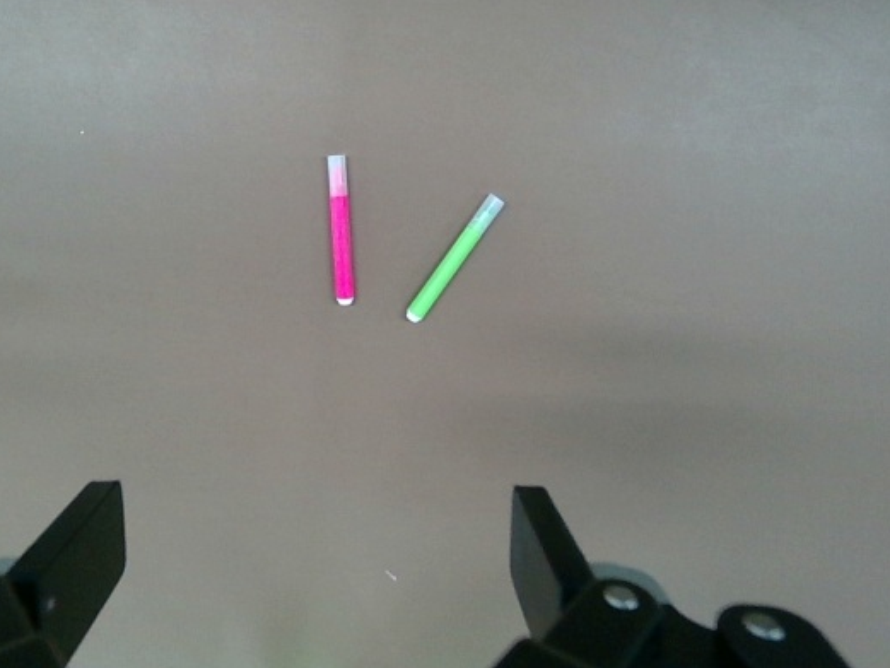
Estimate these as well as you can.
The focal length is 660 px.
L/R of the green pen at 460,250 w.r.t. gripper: right
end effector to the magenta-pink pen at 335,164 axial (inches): 16.9
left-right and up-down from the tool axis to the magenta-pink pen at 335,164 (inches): 0.5 to the left, 3.8 up
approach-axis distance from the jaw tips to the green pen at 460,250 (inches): 16.7
